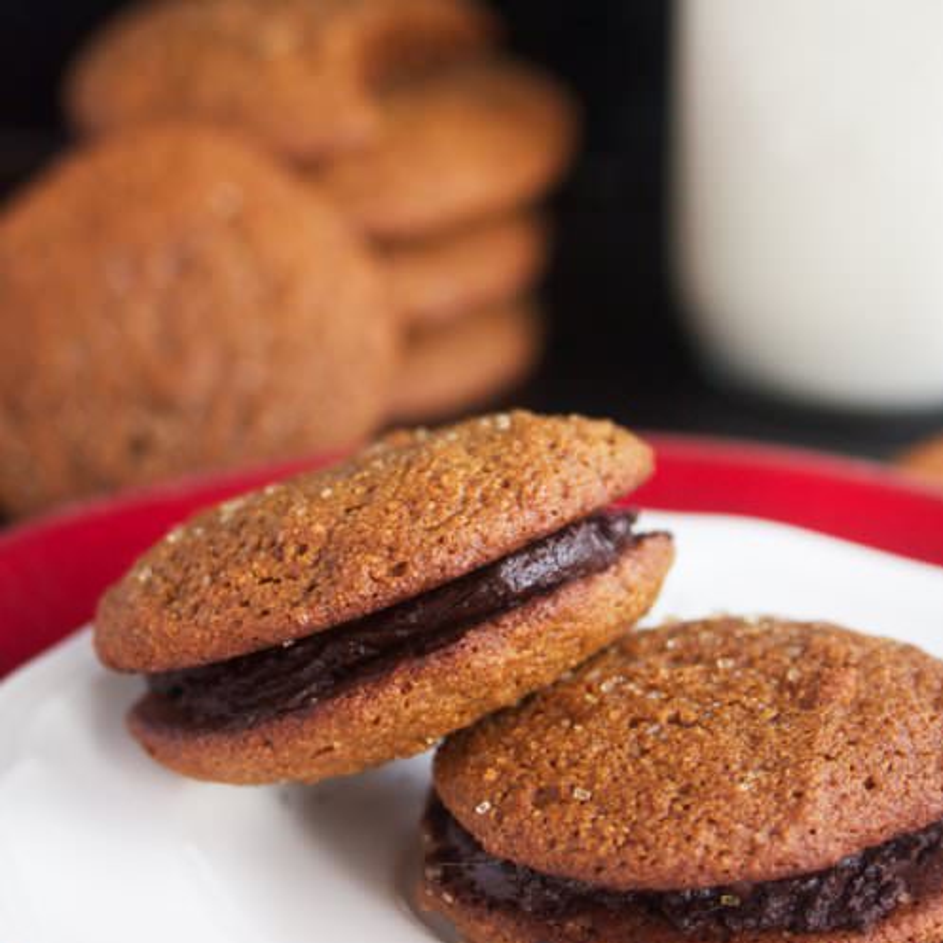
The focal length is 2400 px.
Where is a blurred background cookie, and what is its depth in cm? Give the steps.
Pixel: (456, 150)
Opposite edges: (338, 203), (570, 101)
Size in pixels = √((570 − 338)² + (203 − 101)²) = 253 px
Physical size ≈ 5.2 cm
Depth = focal length × physical size / size in pixels = 2400 × 5.2 / 253 = 49.3 cm
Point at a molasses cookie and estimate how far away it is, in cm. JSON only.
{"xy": [721, 813], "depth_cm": 27.3}
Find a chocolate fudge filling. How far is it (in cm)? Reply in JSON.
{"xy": [710, 907], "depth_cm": 27.8}
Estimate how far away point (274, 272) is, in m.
0.477
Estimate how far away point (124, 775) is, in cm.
31.0
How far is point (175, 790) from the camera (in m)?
0.309
